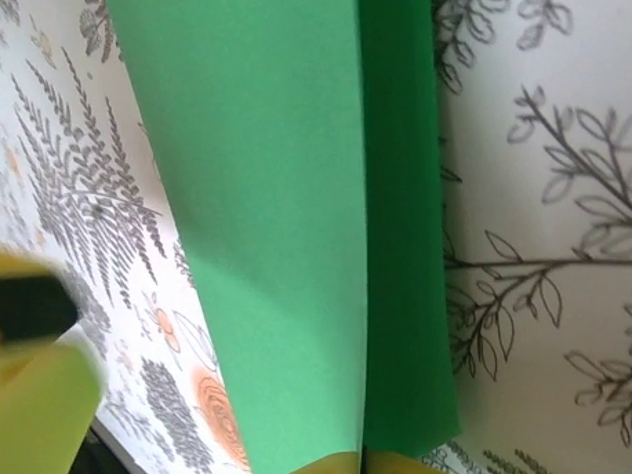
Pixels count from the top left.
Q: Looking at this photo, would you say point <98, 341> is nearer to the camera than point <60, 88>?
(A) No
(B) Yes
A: A
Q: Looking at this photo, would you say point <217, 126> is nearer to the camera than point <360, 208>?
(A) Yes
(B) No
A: B
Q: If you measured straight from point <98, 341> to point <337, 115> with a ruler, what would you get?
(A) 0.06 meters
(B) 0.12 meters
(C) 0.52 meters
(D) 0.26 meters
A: D
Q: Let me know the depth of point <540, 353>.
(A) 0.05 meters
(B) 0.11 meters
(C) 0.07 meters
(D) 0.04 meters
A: C
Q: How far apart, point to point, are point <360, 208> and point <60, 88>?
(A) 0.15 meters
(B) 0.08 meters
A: A
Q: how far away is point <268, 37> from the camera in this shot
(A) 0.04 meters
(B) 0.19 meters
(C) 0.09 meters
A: C
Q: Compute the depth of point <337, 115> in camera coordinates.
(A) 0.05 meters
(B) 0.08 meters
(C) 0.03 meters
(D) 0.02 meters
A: B
